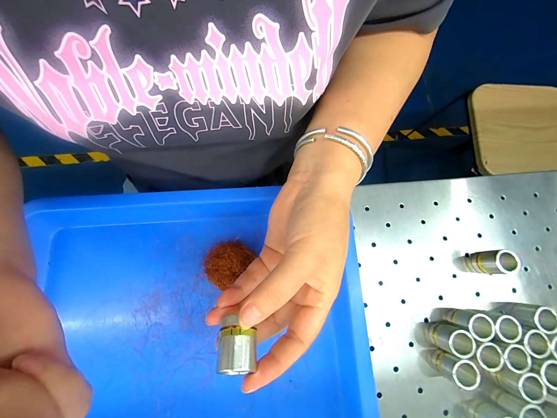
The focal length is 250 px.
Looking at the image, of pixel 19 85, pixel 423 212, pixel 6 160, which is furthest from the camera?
pixel 423 212

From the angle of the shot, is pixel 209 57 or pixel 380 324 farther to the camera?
pixel 380 324

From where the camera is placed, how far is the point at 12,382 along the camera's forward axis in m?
0.092

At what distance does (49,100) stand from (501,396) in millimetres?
429

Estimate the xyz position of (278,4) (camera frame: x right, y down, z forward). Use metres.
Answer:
(0.000, -0.117, 0.140)

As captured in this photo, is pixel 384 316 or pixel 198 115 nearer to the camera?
pixel 198 115

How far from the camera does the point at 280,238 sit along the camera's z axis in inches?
7.55

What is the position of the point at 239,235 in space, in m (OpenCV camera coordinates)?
(-0.041, 0.028, 0.260)

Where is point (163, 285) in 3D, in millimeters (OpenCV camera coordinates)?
(-114, 77, 244)

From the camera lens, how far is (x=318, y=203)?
159mm

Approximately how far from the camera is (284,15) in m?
0.144

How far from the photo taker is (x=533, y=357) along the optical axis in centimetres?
21.2

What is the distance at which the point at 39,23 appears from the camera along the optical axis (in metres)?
0.129

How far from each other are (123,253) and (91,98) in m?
0.150

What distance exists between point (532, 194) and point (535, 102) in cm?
59.3

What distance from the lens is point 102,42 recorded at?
14.0 centimetres

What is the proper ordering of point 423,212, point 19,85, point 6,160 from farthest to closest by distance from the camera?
point 423,212, point 6,160, point 19,85

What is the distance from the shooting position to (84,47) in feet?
0.459

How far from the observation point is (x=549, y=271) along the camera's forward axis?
0.845 feet

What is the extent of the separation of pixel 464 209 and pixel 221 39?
0.959 feet

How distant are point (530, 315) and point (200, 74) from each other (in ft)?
1.128

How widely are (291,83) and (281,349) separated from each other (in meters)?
0.178
